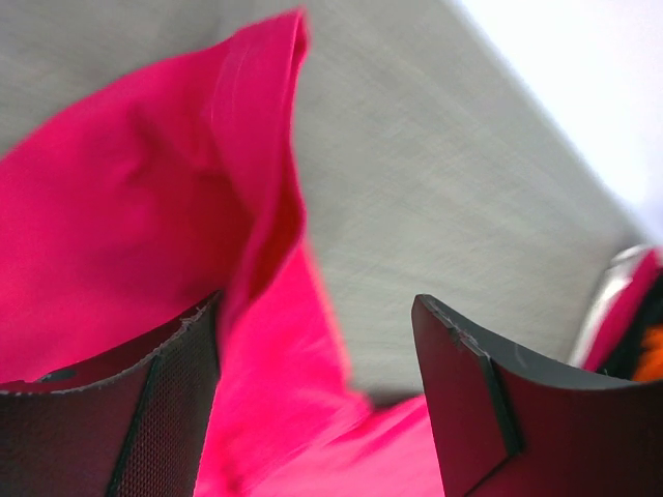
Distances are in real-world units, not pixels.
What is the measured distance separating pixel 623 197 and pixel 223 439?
17.15 inches

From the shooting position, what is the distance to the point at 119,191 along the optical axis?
13.6 centimetres

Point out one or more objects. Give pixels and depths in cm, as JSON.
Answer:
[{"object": "pink cloth", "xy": [155, 197], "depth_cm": 14.4}]

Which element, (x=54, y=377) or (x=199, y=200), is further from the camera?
(x=199, y=200)

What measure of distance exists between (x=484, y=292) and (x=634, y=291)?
0.762ft

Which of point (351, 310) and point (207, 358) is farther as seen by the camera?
point (351, 310)

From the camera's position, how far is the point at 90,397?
0.198 ft

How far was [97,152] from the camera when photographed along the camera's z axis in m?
0.13

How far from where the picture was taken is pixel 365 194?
0.20m

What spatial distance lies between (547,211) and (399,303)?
182mm

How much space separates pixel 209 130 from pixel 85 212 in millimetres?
50

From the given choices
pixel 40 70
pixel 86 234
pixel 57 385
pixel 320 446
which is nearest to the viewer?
pixel 57 385

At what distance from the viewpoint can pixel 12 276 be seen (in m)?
0.12

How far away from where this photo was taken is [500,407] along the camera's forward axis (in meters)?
0.08

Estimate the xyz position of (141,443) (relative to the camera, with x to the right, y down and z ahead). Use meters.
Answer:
(-0.037, 0.037, 0.077)

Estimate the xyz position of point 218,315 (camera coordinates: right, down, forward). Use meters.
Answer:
(-0.037, 0.021, 0.133)

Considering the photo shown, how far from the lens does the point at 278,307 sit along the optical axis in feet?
0.61

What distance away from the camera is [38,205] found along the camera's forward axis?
0.12m
